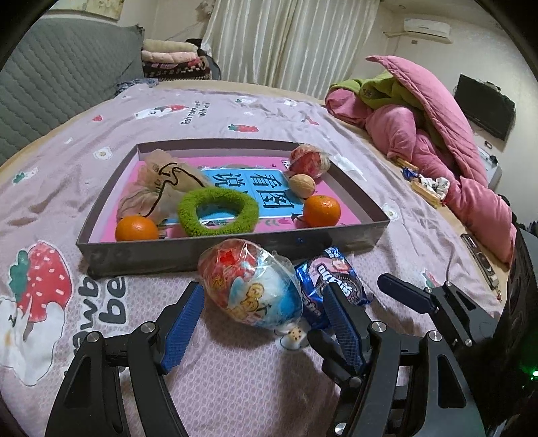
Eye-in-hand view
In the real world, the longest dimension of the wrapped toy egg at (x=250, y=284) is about 2.9 inches.
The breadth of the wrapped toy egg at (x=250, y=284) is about 1.8 inches.
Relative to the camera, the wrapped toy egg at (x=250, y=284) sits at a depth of 4.4 inches.
